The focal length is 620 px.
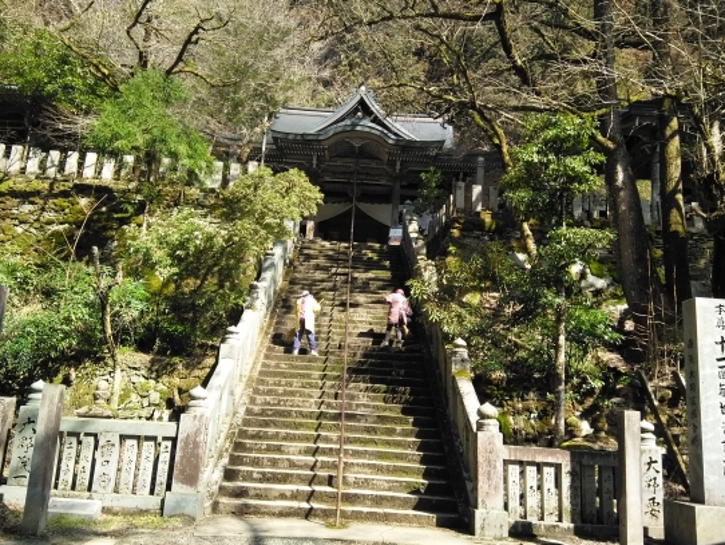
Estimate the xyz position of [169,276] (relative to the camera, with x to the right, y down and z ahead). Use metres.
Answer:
(-3.51, 0.07, 11.20)

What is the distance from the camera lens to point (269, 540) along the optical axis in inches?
244

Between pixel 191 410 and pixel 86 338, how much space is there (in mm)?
4299

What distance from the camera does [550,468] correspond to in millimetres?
7047

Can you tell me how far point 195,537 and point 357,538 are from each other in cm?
165

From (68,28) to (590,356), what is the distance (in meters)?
15.2

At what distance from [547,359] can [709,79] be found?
195 inches

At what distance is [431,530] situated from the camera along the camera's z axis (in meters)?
7.14

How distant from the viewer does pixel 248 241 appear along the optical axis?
11.0 m

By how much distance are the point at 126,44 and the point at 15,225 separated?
286 inches

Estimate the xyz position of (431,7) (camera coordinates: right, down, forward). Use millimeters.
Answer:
(1339, -5153, 12042)

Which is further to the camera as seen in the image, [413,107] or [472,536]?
[413,107]

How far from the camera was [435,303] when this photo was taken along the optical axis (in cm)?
1031

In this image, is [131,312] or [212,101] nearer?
[131,312]

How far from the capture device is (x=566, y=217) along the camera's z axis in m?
8.80

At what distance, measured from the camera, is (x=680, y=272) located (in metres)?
11.1

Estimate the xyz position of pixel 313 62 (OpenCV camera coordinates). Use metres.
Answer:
(-2.56, -11.01, 32.39)

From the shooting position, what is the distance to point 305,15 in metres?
29.7

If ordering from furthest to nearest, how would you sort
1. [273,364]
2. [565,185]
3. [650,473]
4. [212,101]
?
[212,101] > [273,364] > [565,185] > [650,473]

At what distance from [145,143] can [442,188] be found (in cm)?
1060

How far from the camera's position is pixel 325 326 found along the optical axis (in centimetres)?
1219

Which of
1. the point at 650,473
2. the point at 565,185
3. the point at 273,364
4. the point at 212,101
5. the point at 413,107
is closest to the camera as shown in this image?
the point at 650,473

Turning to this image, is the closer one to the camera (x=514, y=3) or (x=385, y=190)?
(x=514, y=3)
